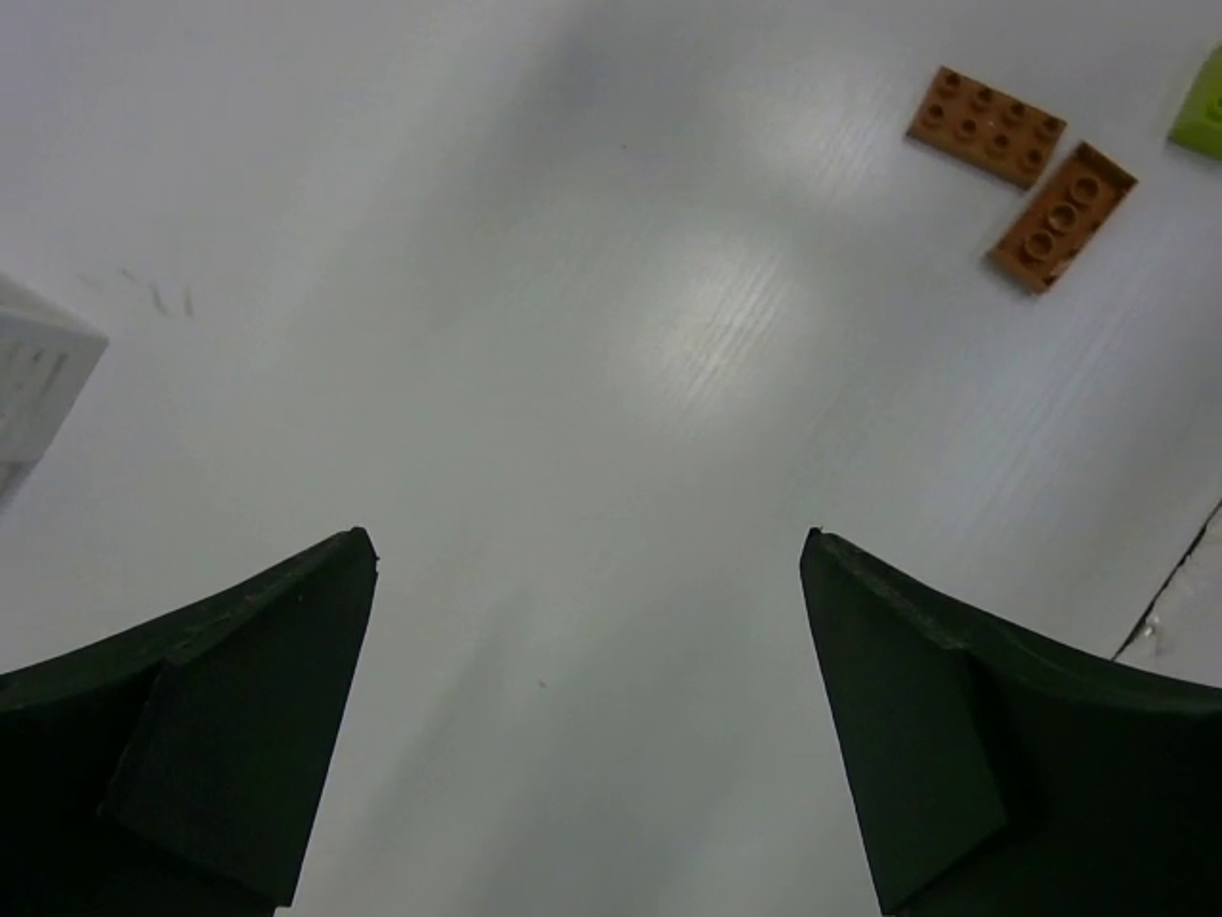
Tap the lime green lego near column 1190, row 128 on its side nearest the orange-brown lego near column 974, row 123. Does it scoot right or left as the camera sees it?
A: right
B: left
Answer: A
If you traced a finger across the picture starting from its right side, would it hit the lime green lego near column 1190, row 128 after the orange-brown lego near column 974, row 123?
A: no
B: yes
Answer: A
